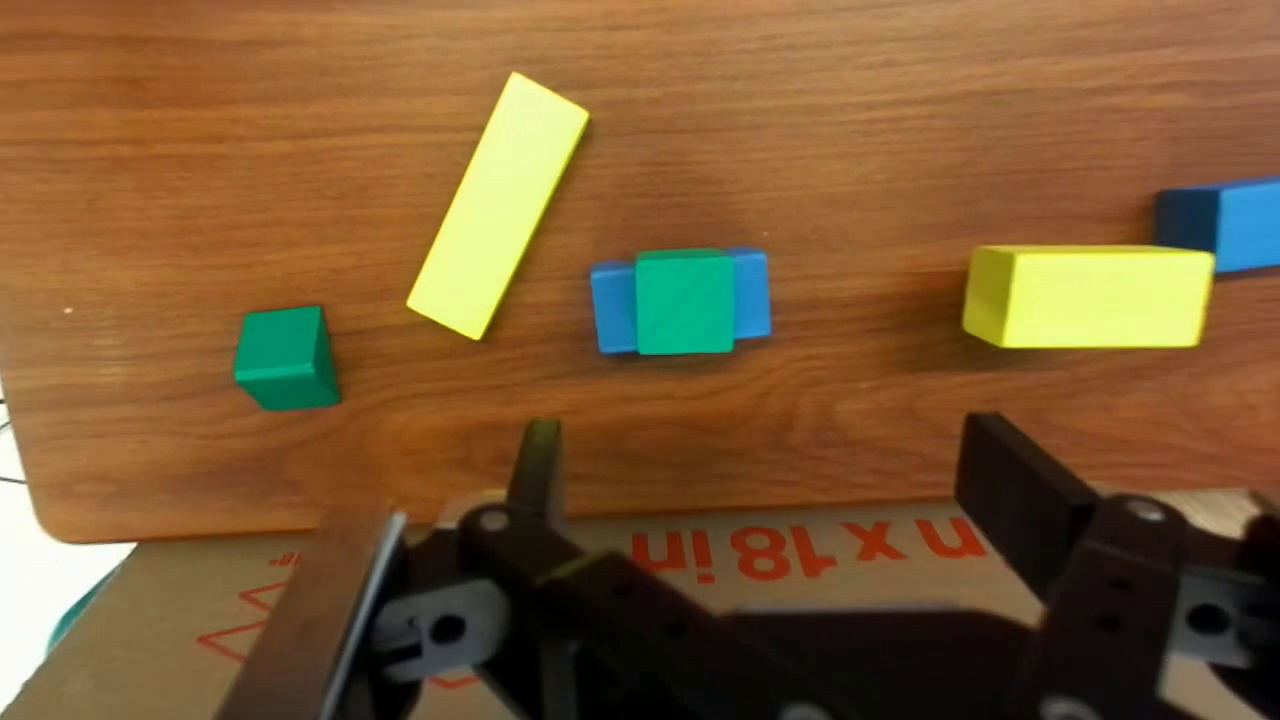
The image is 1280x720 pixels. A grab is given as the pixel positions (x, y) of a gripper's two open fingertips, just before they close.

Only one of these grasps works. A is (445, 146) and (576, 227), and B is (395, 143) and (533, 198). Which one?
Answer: A

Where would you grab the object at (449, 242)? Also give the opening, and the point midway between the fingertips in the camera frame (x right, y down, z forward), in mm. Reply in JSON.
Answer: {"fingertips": [[435, 177], [564, 243]], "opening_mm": 52, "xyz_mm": [-51, -56, 269]}

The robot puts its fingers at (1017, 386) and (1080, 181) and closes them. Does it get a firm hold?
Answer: Yes

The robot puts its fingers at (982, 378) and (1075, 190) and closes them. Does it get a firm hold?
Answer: Yes

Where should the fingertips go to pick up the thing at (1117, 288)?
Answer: [[1044, 358], [1067, 213]]

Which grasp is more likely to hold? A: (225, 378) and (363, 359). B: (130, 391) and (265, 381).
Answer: A

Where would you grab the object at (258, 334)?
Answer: [[225, 370], [360, 355]]

